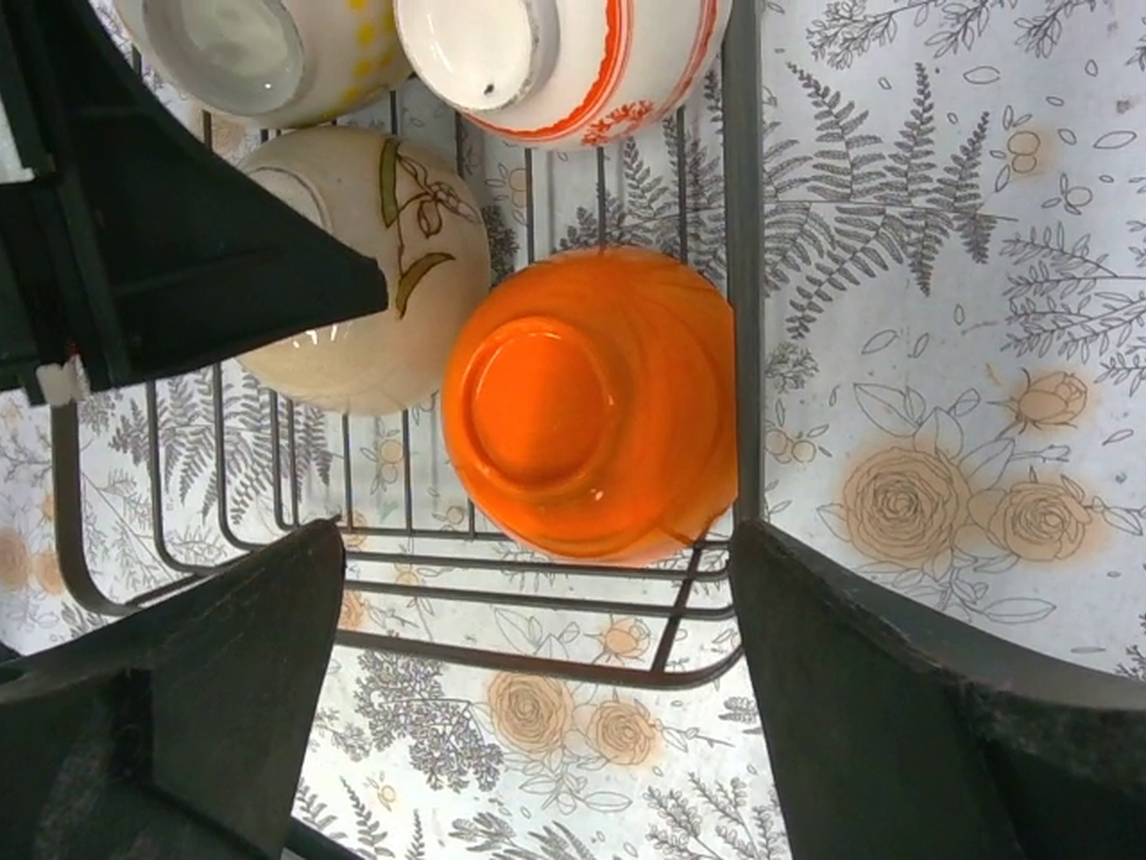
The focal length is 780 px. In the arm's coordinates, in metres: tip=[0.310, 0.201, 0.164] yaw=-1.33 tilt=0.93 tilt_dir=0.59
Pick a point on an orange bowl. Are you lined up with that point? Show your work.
Orange bowl: pixel (586, 404)
Going straight down, the gripper lands at: (665, 493)
Gap right in the picture ≈ -0.022 m
Gap up in the picture ≈ 0.027 m
Picture right, in the arm's axes = (cos(yaw), sin(yaw)) = (cos(-1.33), sin(-1.33)) = (0.238, -0.971)
Picture up, in the arm's axes = (-sin(yaw), cos(yaw)) = (0.971, 0.238)
Move = gap right · picture right + gap up · picture up = -0.022 · (0.238, -0.971) + 0.027 · (0.971, 0.238) = (0.021, 0.028) m
Goal = tip + move = (0.310, 0.201) + (0.021, 0.028) = (0.331, 0.229) m
Length of the move = √(0.021² + 0.028²) = 0.035 m
Lined up (within 0.02 m)? 0.035 ≥ 0.02, so no
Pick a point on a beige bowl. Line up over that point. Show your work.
Beige bowl: pixel (414, 337)
Going straight down, the gripper lands at: (665, 493)
Gap right in the picture ≈ -0.094 m
Gap up in the picture ≈ 0.053 m
Picture right, in the arm's axes = (cos(yaw), sin(yaw)) = (cos(-1.33), sin(-1.33)) = (0.238, -0.971)
Picture up, in the arm's axes = (-sin(yaw), cos(yaw)) = (0.971, 0.238)
Move = gap right · picture right + gap up · picture up = -0.094 · (0.238, -0.971) + 0.053 · (0.971, 0.238) = (0.029, 0.104) m
Goal = tip + move = (0.310, 0.201) + (0.029, 0.104) = (0.339, 0.305) m
Length of the move = √(0.029² + 0.104²) = 0.108 m
Lined up already (within 0.02 m)? 0.108 ≥ 0.02, so no
